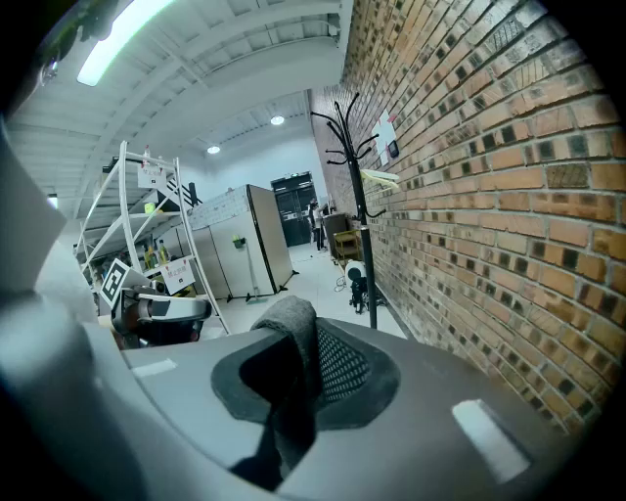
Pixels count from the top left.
Q: The spot at pixel [367, 304] and the padded strap located at [289, 318]: distance?
A: around 1.66 m
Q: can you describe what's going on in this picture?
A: it's a wide fisheye view of an indoor workspace, with a grey surface up front holding a dark mesh-sided container that has a long piece of grey fabric draped over it. a brick wall runs down the right side, and there's a white shelving unit and some partition panels on the left. further back you can see a doorway and what looks like a person standing near it.
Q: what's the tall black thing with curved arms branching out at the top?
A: it's a coat rack.
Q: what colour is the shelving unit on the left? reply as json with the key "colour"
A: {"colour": "white"}
